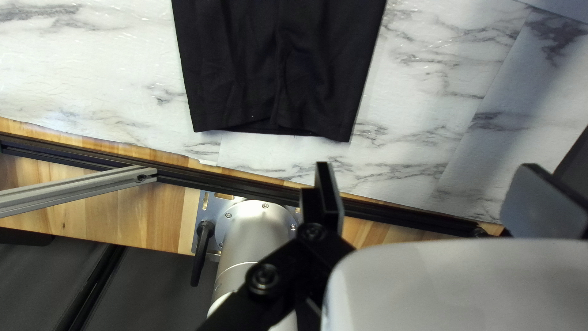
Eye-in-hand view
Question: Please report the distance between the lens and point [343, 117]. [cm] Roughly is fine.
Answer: 40 cm

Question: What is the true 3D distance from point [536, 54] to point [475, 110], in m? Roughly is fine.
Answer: 0.09 m

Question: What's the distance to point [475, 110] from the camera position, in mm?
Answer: 410 mm

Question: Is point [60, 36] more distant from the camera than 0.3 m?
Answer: Yes

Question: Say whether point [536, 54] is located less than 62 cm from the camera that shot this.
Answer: Yes

